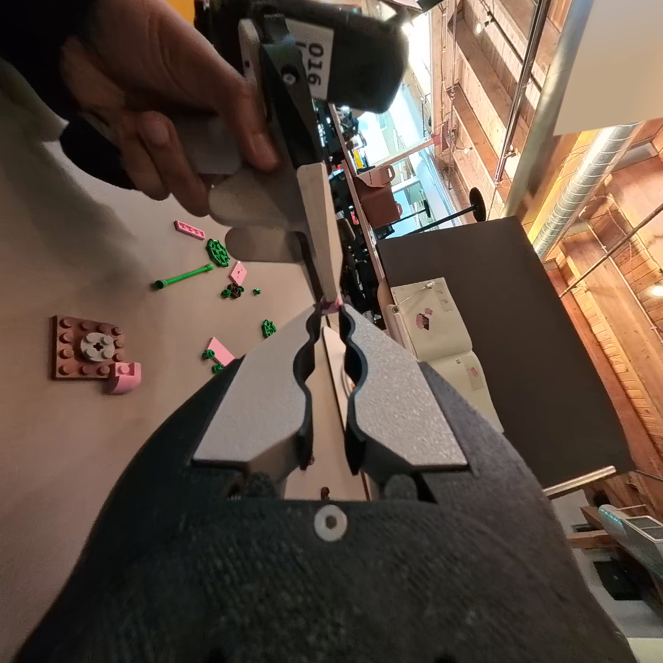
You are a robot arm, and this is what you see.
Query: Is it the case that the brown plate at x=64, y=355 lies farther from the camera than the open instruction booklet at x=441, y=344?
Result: No.
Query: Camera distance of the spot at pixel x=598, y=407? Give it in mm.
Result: Looks like 445mm.
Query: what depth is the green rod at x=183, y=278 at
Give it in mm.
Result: 226mm.
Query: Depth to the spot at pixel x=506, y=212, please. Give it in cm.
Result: Around 405cm.
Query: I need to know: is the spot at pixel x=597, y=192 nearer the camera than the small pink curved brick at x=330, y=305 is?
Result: No.
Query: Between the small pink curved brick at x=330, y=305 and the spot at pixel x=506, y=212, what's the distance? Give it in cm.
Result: My estimate is 498cm.
